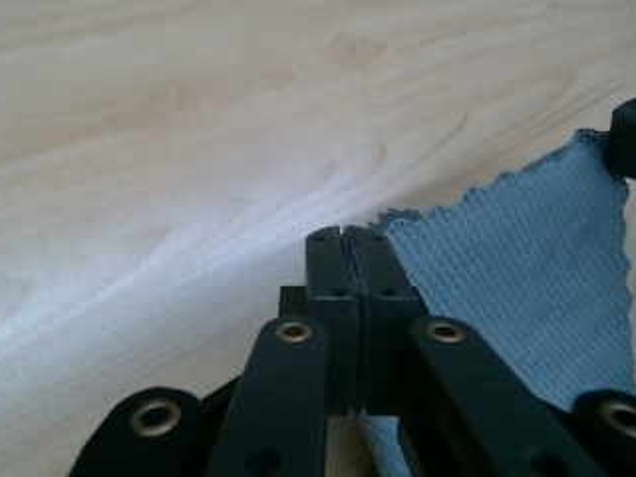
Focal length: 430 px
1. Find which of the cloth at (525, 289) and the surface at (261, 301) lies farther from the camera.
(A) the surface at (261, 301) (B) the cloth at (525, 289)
(A) the surface at (261, 301)
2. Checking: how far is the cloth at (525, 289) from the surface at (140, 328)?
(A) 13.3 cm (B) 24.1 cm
(A) 13.3 cm
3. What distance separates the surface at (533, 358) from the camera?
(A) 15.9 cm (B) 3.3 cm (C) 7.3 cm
(A) 15.9 cm
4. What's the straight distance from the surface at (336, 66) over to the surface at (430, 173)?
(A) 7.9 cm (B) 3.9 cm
(A) 7.9 cm
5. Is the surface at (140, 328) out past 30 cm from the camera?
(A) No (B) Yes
(A) No
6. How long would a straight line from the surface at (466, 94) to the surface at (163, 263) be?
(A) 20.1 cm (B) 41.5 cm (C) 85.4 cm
(A) 20.1 cm
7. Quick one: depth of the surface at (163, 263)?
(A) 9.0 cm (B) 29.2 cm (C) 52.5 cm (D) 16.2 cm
(D) 16.2 cm
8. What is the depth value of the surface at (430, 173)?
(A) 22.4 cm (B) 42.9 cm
(A) 22.4 cm
